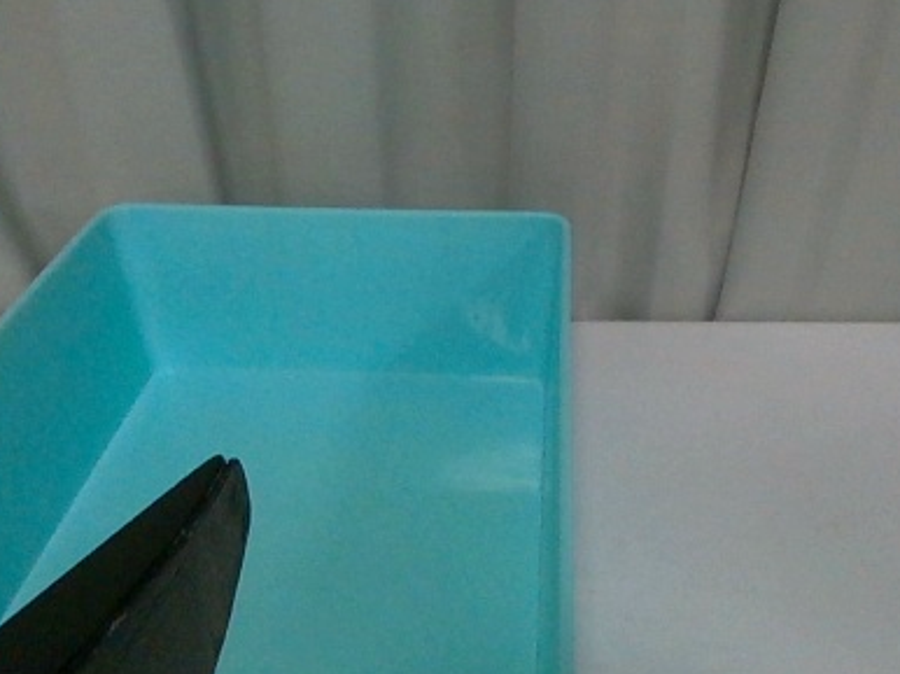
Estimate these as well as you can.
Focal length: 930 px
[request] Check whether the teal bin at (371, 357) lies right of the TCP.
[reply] no
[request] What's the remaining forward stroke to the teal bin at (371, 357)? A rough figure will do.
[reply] 0.34 metres along the approach axis.
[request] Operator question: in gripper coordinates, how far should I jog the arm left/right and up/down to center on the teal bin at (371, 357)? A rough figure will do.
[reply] You'd move 0.09 metres to the left and 0.23 metres down.
